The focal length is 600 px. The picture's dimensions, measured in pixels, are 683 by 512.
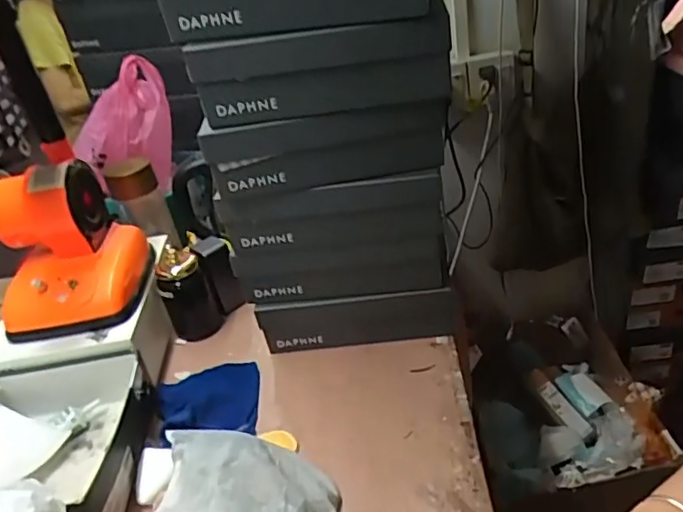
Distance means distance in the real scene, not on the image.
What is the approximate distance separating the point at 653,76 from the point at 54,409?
3.849 ft

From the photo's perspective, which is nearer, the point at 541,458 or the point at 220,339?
the point at 220,339

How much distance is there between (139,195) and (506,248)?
72.1cm

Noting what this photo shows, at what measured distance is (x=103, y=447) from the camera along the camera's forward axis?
2.795ft

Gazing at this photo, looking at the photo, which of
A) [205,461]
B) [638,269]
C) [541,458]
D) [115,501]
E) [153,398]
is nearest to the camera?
[205,461]

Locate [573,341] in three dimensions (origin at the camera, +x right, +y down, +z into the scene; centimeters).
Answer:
(53.6, 19.8, 134.7)

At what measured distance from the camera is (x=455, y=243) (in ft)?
3.917

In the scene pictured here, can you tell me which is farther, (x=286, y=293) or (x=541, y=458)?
(x=541, y=458)

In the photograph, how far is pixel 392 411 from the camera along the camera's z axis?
0.810 metres

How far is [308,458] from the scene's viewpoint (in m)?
0.765

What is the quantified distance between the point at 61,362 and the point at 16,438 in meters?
0.108

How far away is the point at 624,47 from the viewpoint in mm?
1087

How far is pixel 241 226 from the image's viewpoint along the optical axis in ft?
2.686

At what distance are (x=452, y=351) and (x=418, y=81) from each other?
0.410 metres

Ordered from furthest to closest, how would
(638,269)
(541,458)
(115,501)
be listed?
(638,269)
(541,458)
(115,501)

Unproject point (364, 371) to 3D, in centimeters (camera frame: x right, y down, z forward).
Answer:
(3.5, 17.0, 89.0)

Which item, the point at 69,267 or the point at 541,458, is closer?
the point at 69,267

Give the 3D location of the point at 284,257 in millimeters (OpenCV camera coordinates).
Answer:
(-79, 1, 849)

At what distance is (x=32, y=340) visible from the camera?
880 mm

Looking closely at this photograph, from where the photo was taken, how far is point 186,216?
114.4 centimetres

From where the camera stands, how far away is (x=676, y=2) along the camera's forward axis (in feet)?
3.663

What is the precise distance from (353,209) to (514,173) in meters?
0.511

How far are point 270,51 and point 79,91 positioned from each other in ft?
4.253
